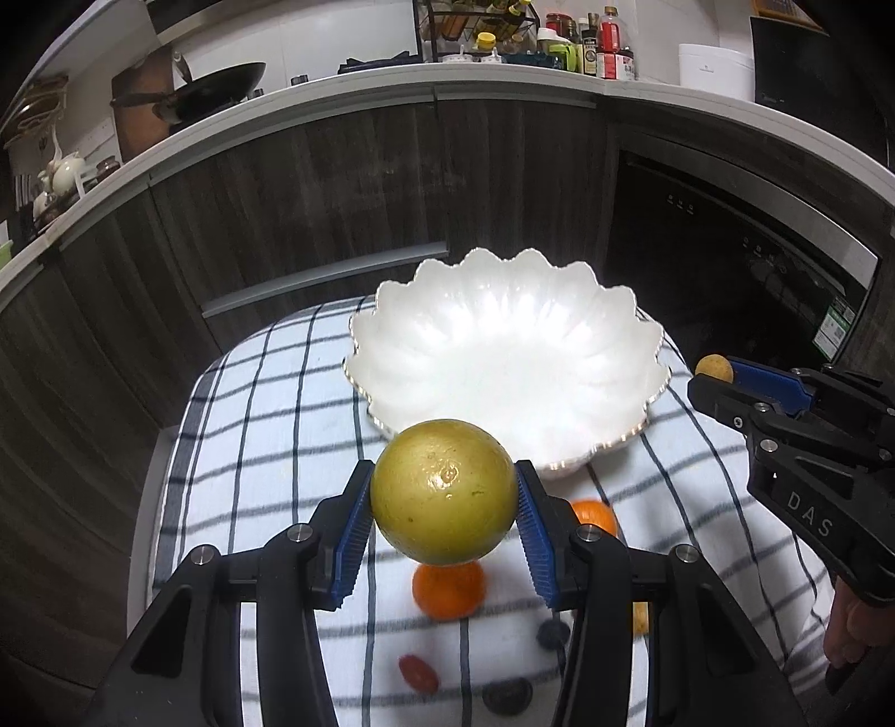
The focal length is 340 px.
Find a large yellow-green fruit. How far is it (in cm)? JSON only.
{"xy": [442, 485], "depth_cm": 8.7}
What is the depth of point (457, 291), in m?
0.384
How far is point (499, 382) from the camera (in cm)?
32.5
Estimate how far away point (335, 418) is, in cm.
31.3
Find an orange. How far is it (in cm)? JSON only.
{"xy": [446, 591], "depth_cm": 17.1}
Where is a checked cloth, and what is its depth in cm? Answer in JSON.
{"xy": [274, 433], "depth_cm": 30.2}
